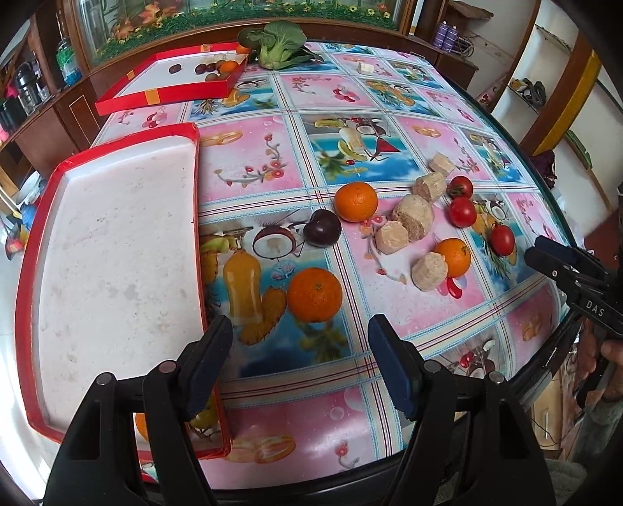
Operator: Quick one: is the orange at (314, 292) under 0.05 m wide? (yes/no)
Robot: yes
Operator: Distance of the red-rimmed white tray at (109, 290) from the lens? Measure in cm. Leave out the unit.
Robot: 14.9
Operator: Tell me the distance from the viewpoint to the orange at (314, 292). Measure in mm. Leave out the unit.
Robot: 145
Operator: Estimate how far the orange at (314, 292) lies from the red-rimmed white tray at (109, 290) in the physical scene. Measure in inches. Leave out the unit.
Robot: 6.5
